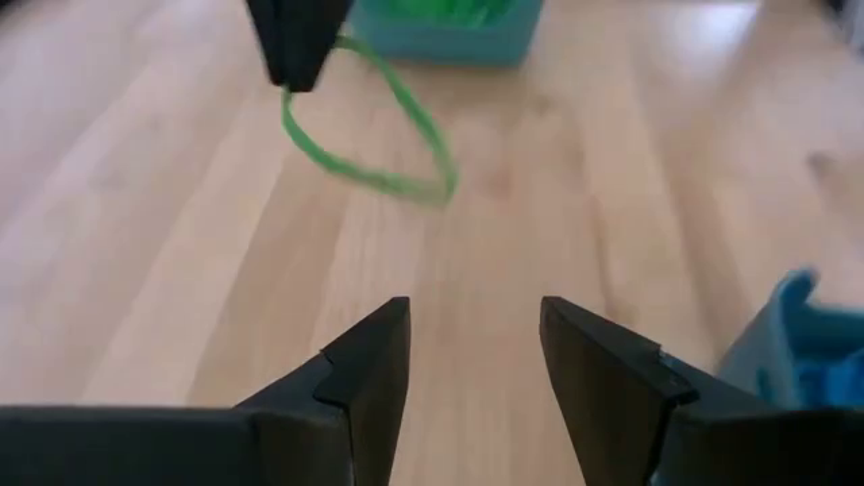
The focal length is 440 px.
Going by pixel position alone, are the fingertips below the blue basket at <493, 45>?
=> Yes
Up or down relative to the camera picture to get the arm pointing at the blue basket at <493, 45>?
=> Up
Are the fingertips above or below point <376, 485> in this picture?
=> Above
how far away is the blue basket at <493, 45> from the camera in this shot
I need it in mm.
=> 308 mm
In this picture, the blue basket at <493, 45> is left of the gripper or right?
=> Right
